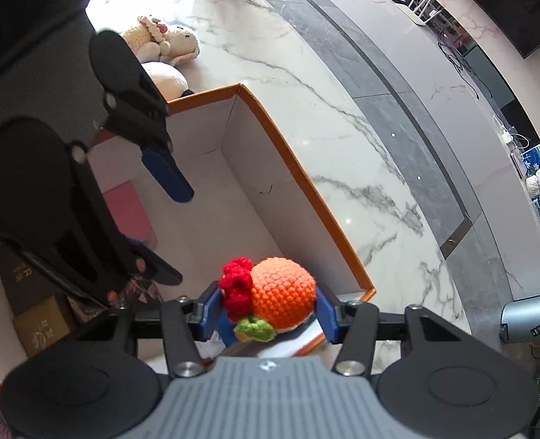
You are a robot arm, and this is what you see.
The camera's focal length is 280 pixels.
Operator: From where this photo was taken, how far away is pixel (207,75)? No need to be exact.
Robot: about 0.35 m
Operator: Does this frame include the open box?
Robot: yes
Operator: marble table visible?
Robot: yes
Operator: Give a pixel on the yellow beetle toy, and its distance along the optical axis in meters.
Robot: yellow beetle toy not found
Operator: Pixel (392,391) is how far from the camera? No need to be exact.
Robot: about 0.04 m
